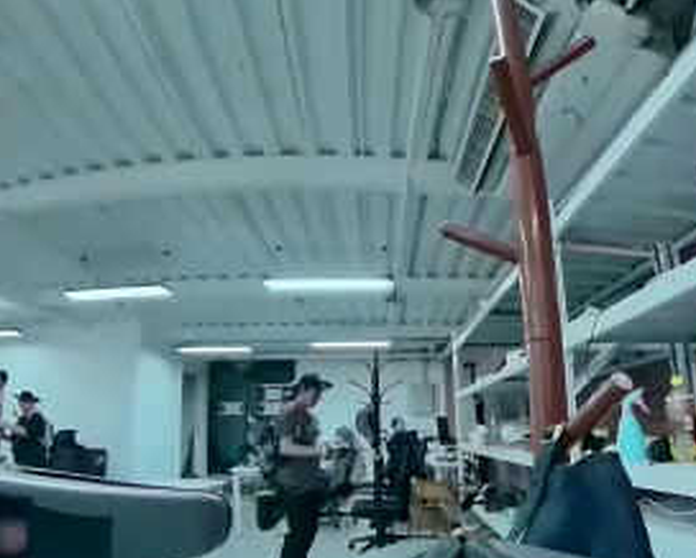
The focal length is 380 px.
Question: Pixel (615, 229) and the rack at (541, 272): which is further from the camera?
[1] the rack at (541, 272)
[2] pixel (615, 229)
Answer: 2

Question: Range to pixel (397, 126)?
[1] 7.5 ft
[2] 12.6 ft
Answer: 1

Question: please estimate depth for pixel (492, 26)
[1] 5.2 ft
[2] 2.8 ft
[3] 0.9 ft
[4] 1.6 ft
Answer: 1

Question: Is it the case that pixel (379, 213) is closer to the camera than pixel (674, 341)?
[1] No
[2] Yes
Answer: 1

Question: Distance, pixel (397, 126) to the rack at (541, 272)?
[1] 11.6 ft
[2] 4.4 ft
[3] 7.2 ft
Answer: 3

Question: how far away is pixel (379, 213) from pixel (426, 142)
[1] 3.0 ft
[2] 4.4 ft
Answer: 1

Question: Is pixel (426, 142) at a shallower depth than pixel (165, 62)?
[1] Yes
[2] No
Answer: 2

